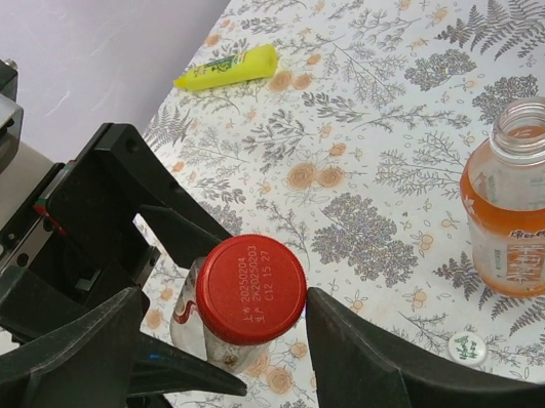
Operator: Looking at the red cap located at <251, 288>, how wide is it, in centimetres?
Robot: 3.8 centimetres
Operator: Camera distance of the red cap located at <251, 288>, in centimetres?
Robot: 14.0 centimetres
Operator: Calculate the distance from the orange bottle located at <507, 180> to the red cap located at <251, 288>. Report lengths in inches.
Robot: 6.4 inches
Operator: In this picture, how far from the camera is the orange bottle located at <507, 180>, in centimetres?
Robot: 20.8 centimetres
